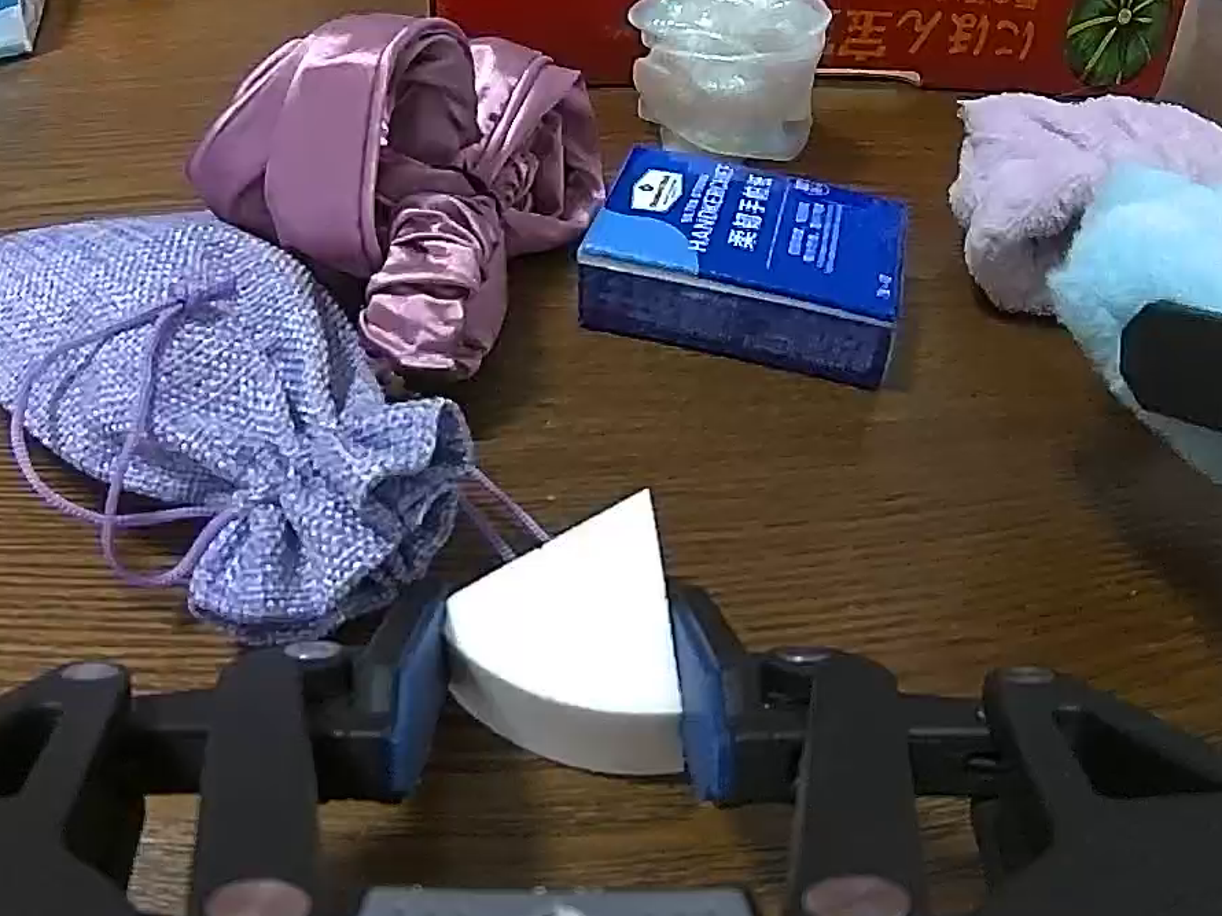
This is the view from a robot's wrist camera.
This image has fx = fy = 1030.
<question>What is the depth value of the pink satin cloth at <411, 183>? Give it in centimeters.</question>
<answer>I'd say 21.9 centimeters.</answer>
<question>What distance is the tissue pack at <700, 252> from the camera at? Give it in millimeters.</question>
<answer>About 229 millimeters from the camera.</answer>
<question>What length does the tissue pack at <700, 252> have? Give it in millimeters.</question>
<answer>Estimated 72 millimeters.</answer>
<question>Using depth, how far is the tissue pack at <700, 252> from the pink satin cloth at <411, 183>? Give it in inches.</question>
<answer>Approximately 2.6 inches.</answer>
